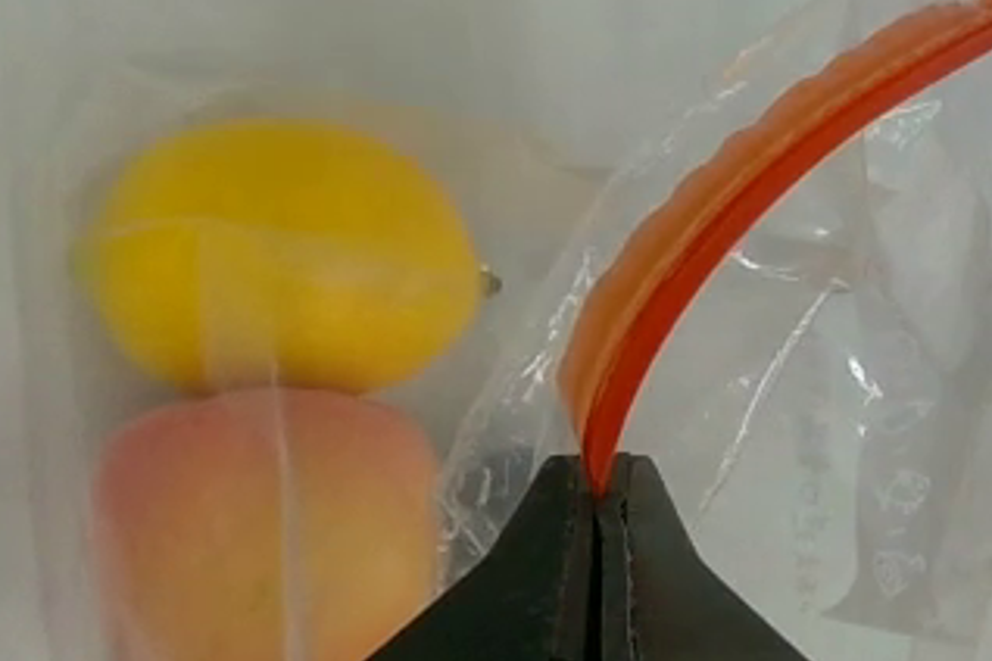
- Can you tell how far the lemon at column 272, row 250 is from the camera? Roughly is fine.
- 26 cm
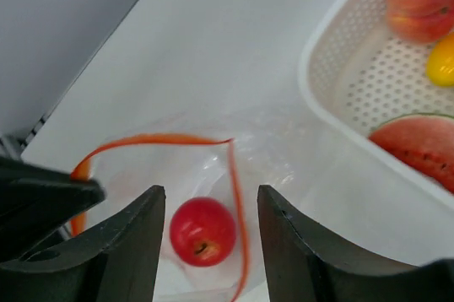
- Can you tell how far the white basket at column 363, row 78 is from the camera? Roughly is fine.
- 41 cm
